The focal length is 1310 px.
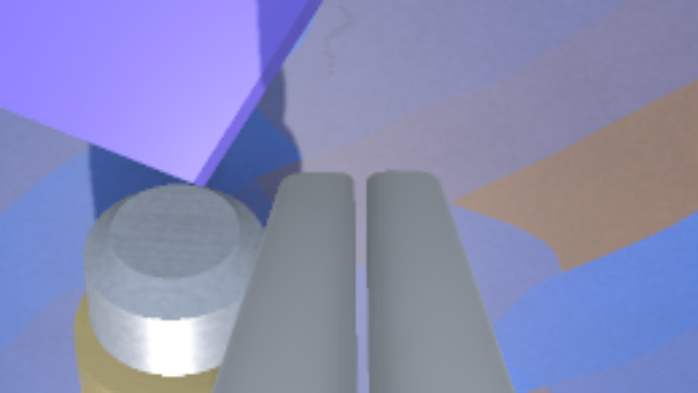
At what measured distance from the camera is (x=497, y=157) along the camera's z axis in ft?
0.447

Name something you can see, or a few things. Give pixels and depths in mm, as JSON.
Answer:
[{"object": "plug", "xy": [154, 343], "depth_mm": 128}]

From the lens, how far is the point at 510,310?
0.502 ft

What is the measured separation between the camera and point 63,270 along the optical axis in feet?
0.498

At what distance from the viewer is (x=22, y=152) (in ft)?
0.456

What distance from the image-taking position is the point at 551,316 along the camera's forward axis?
153 millimetres

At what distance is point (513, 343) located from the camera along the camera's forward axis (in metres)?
0.157
